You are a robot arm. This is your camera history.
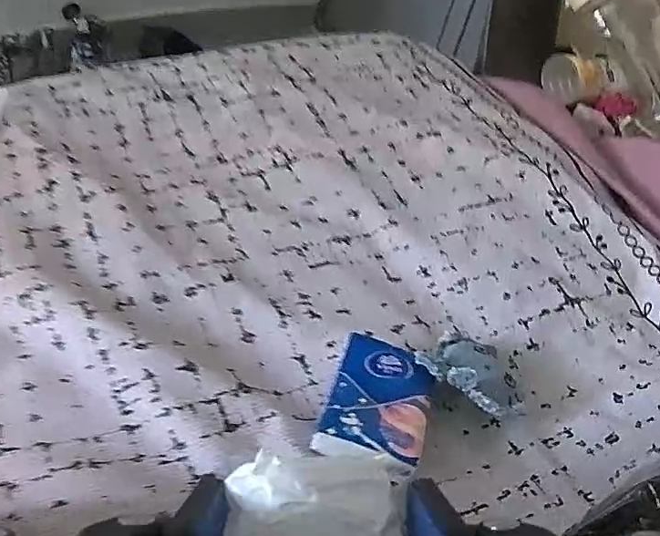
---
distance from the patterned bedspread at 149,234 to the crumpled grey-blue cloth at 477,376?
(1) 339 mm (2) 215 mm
(2)
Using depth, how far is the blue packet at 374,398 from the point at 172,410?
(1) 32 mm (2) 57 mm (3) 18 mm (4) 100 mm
(4)
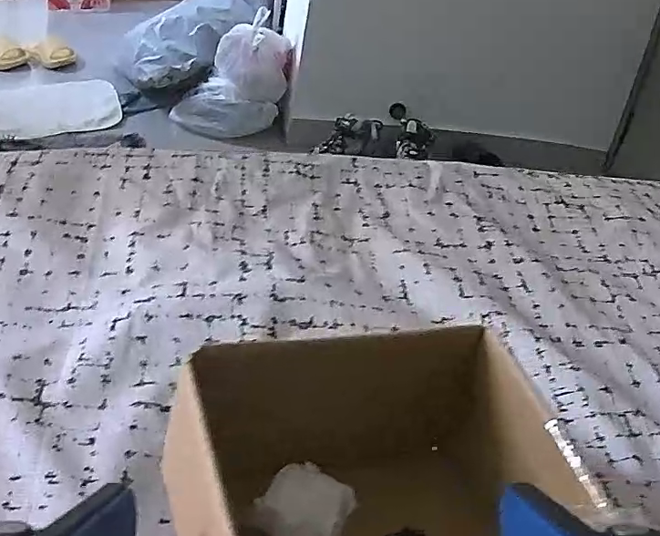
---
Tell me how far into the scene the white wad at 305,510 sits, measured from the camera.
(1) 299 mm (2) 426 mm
(1)
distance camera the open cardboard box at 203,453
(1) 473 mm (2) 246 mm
(2)
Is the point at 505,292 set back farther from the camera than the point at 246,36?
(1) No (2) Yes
(1)
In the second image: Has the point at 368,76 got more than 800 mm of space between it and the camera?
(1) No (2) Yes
(2)
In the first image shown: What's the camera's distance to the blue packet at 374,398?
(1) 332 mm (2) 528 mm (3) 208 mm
(1)
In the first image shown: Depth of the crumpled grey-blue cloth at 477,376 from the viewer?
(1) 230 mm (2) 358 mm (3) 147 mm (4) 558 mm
(2)
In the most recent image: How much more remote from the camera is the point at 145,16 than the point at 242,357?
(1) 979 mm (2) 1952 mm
(2)
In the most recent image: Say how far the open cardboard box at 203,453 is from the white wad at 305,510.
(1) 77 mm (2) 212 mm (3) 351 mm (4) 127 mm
(1)
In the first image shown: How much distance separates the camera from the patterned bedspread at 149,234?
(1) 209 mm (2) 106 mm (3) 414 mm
(3)
